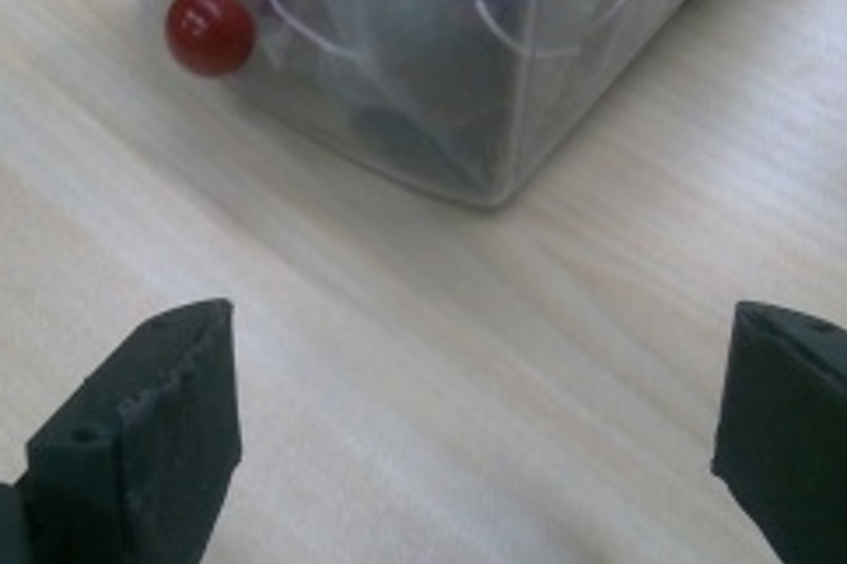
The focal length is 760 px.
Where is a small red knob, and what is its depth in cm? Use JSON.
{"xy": [211, 22], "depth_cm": 14.5}
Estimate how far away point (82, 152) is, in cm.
17.2
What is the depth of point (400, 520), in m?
0.130
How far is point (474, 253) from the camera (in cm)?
16.4
